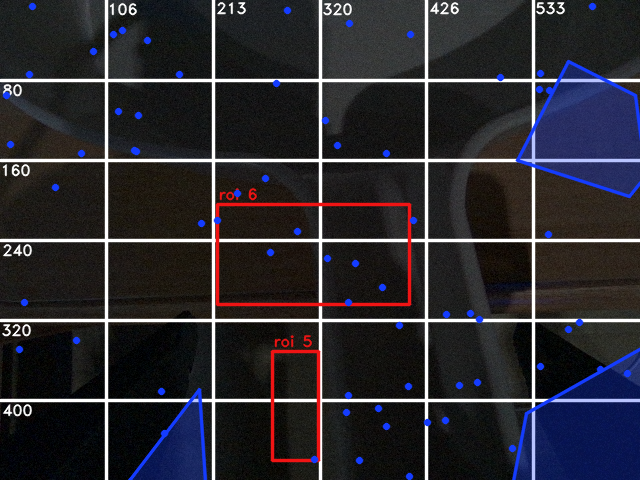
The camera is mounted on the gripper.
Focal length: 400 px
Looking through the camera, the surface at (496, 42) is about 0.146 m away.
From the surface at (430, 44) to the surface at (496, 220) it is 0.070 m.
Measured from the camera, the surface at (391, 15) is 0.150 m away.
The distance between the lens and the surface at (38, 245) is 0.152 m.
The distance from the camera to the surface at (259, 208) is 0.147 m.
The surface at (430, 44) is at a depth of 0.148 m.
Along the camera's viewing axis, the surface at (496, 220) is 0.141 m out.
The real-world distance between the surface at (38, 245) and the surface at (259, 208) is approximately 0.087 m.
